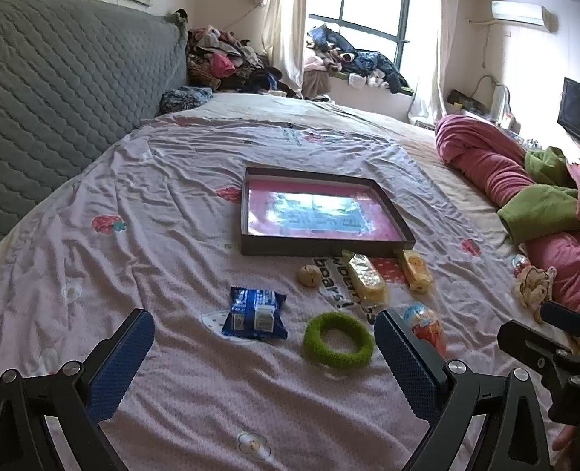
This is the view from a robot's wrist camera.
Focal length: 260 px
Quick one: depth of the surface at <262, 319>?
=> 28 centimeters
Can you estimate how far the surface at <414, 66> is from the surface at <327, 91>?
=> 134 centimeters
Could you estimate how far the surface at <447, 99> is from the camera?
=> 255 centimeters
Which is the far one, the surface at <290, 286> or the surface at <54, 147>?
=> the surface at <54, 147>
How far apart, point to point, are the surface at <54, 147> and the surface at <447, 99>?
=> 365 centimeters
